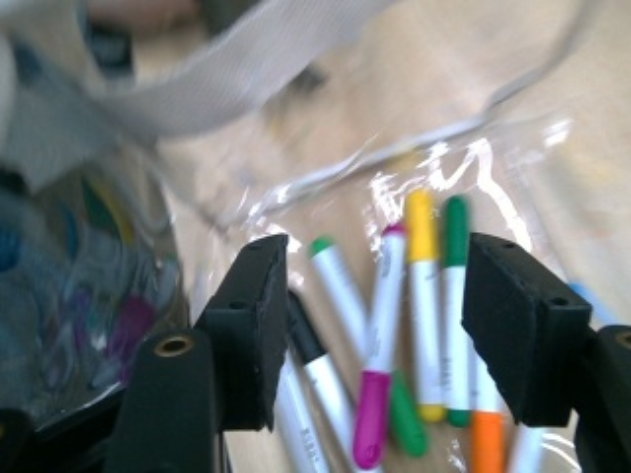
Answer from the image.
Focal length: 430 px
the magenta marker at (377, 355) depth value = 23.9 centimeters
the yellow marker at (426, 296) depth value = 24.6 centimeters
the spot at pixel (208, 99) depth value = 12.7 centimeters
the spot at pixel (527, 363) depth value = 7.2 centimeters
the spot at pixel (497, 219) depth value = 26.8 centimeters
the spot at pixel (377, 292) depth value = 25.1 centimeters
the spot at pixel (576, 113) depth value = 28.2 centimeters
